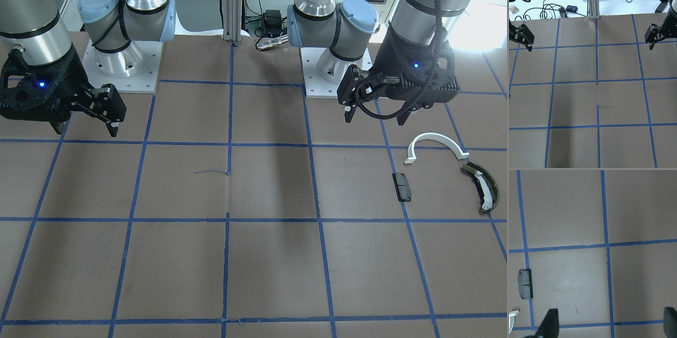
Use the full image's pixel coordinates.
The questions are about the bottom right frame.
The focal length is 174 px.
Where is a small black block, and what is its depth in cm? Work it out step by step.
Position in the image: (525, 284)
Opposite edges: (524, 269), (526, 299)
Apparent span = sqrt((526 - 524)**2 + (299 - 269)**2) = 30 px
Real span ~ 9.3 cm
Distance = focal length * real span / apparent span = 174 * 9.3 / 30 = 53.9 cm
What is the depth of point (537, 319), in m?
0.544
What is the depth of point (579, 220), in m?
0.507
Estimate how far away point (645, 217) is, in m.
0.500
